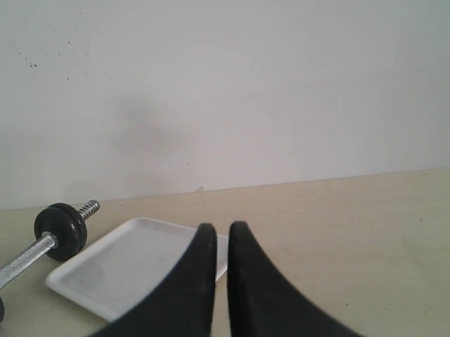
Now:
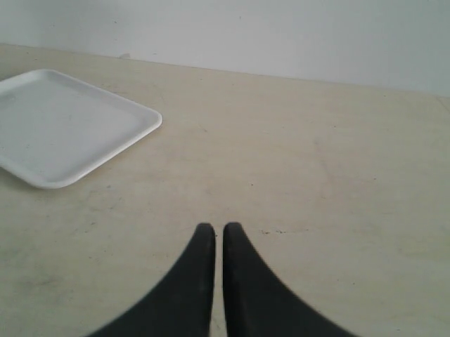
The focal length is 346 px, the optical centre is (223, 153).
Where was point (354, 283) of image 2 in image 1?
out of view
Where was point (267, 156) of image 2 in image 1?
[354, 267]
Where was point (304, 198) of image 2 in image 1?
[408, 311]
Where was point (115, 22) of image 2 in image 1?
[188, 164]
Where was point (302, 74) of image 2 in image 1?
[369, 170]
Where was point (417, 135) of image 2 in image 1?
out of view
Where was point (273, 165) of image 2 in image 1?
[364, 276]
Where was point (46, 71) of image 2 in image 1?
[137, 219]
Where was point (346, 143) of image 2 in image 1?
[438, 237]
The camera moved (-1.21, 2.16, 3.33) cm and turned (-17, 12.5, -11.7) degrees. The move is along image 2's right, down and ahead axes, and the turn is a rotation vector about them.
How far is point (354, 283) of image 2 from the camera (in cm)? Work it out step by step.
Match in image 1: out of view, so can't triangulate
Depth by eye ≈ 29.8 cm
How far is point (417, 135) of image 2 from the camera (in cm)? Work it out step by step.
Match in image 1: out of view, so can't triangulate
Depth by eye ≈ 52.5 cm
